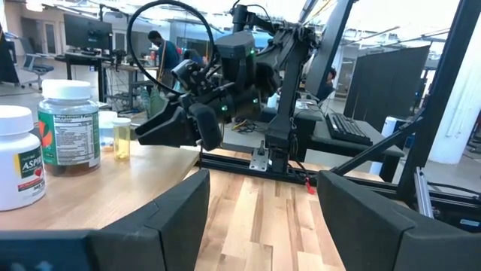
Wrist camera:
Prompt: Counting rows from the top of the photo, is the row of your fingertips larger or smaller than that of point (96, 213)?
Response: smaller

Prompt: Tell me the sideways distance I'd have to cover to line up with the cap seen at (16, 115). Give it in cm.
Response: left 22.0 centimetres

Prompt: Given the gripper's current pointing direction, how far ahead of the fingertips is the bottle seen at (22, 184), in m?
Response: 0.107 metres

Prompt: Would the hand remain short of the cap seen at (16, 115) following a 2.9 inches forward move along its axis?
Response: yes

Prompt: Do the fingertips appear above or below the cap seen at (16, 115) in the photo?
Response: below

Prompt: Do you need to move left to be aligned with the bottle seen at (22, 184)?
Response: yes

